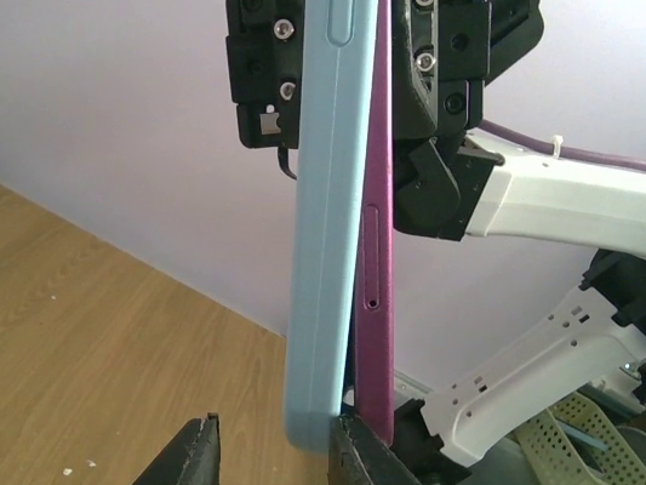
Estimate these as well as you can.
[request] The light blue phone case at (341, 6) closer than 3 cm to the fingertips? (yes/no)
[reply] no
